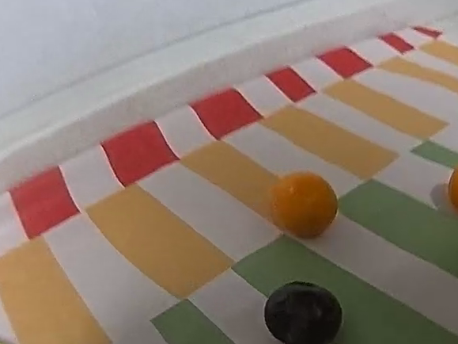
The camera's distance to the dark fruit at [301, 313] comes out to 19 centimeters.
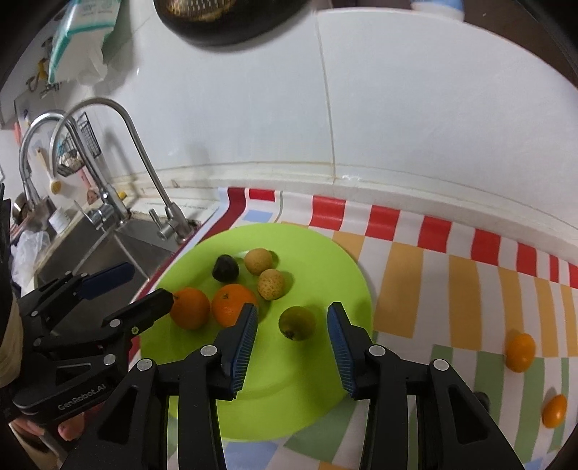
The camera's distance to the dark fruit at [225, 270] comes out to 21 centimeters.
